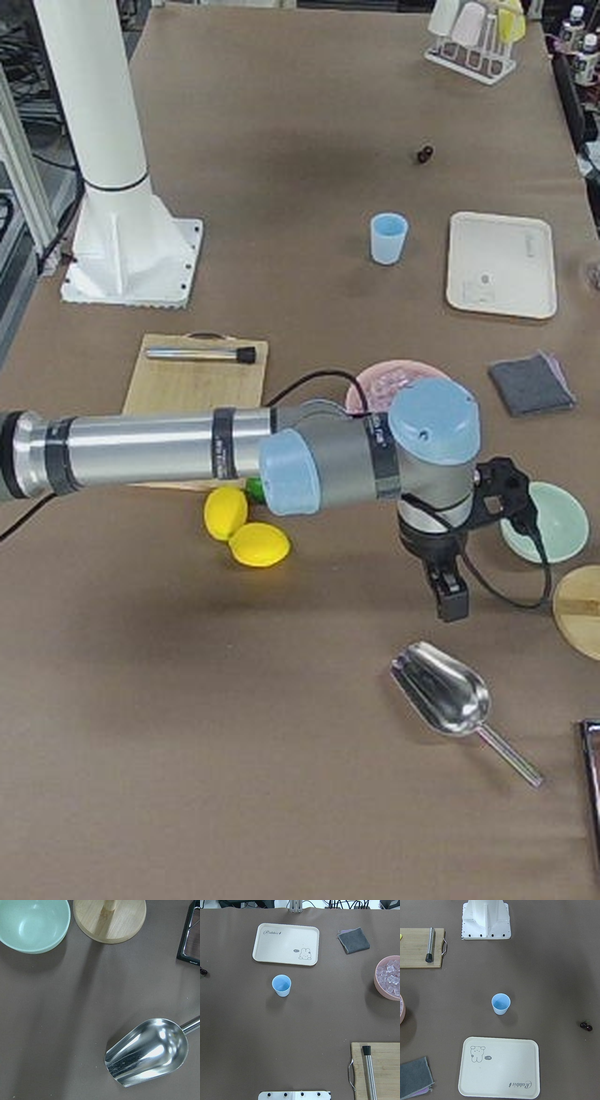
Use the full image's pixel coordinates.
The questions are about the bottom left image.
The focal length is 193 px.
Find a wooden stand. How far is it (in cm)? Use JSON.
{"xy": [109, 919], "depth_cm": 39.1}
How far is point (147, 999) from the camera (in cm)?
38.2
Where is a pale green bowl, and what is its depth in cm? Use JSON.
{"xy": [30, 924], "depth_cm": 37.6}
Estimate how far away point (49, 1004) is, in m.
0.364
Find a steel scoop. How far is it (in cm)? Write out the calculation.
Pixel: (151, 1052)
Edge pixels: (162, 1018), (179, 1067)
Size in the image = sqrt((179 - 162)^2 + (1067 - 1018)^2) = 52 px
True size ≈ 9.4 cm
Depth = focal length * true size / size in the image = 193 * 9.4 / 52 = 34.9 cm
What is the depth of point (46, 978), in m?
0.370
